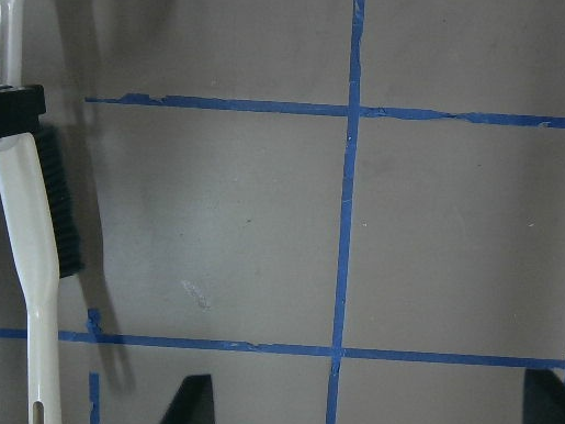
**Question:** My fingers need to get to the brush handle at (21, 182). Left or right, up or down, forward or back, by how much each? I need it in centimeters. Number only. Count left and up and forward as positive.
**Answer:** 27.2, 4.2, 27.7

